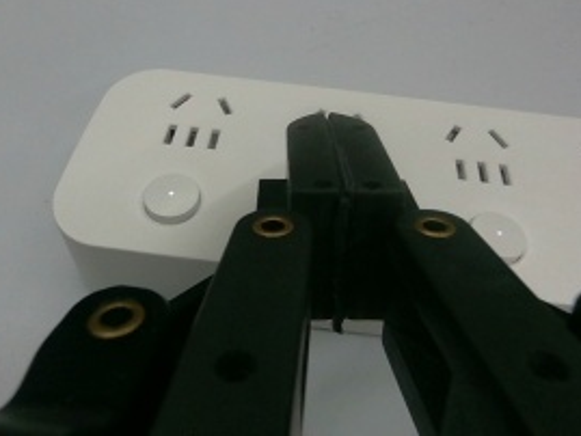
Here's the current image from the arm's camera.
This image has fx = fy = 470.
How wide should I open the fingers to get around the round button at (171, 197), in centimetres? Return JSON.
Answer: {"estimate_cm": 1.4}
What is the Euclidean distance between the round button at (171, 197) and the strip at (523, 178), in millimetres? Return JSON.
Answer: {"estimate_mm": 100}
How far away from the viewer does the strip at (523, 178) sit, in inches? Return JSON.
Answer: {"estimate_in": 5.3}
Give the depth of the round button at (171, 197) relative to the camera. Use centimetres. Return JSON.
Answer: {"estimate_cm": 12.1}
